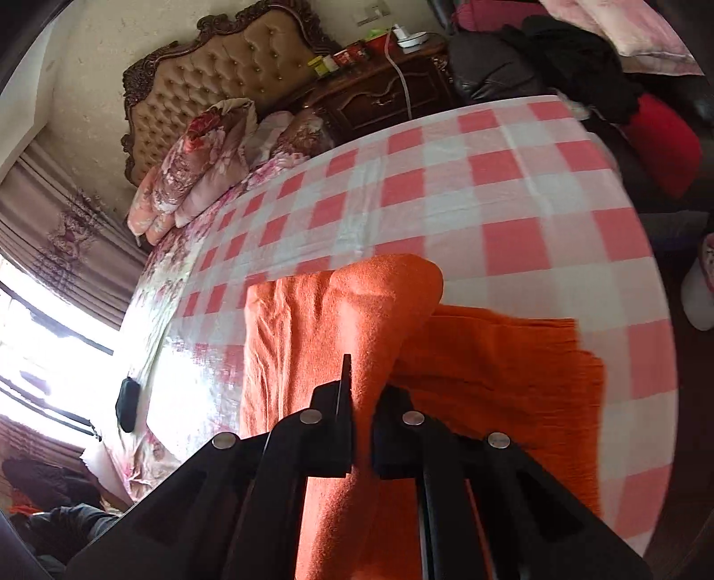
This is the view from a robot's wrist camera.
the dark nightstand near (379, 93) to the red-and-white checked bed sheet near (491, 178) dist	787 mm
estimated 3D distance, the surface at (497, 200) to the surface at (467, 447)	249 mm
measured depth of the surface at (236, 117)	1009 mm
